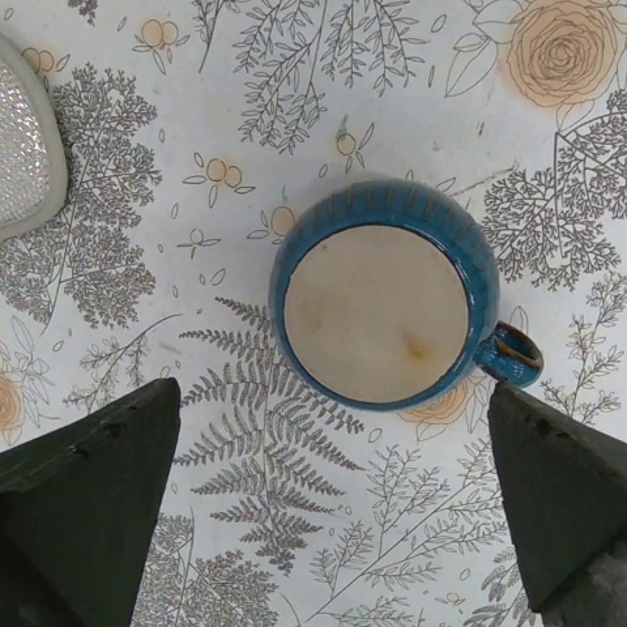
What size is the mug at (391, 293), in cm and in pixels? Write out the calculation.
Actual size ≈ 7.8 cm
Edges: (272, 315), (497, 274)
Apparent size = √((497 - 272)² + (315 - 274)²) = 229 px
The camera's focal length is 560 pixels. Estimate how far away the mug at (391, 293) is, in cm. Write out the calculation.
Distance from the camera = focal length × actual size / apparent size = 560 × 7.8 / 229 = 19.1 cm
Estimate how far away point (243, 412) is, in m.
0.281
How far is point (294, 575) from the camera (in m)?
0.306
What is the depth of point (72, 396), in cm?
29.7
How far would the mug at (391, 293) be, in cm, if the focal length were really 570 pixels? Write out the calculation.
Distance from the camera = focal length × actual size / apparent size = 570 × 7.8 / 229 = 19.4 cm
